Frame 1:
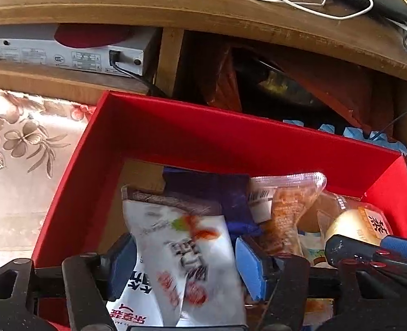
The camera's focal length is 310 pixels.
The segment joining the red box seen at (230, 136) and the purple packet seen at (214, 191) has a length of 2 inches.
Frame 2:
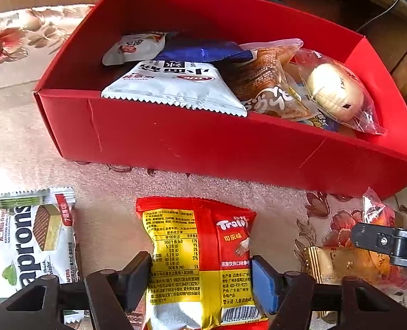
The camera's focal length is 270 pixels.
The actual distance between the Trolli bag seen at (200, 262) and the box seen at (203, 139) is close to 3 inches.
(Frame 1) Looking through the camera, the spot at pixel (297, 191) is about 10 inches away.
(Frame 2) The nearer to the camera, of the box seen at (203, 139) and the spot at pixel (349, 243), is the box seen at (203, 139).
